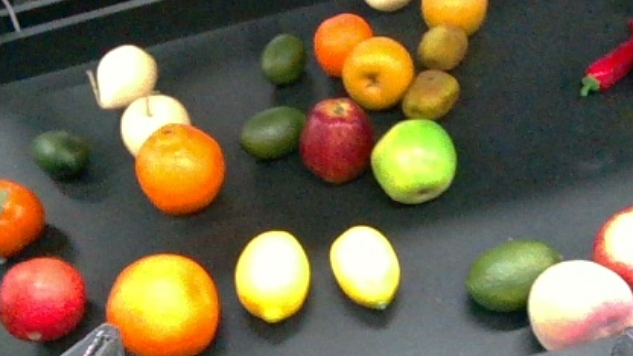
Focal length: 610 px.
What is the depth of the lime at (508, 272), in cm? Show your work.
Real size ≈ 7.3 cm
Opposite edges: (483, 309), (531, 239)
Apparent size = √((531 − 483)² + (309 − 239)²) = 85 px
Depth = focal length × real size ÷ apparent size = 610 × 7.3 ÷ 85 = 52.4 cm
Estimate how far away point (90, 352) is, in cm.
9.1
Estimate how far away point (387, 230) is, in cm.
61.3
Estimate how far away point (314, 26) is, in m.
0.939
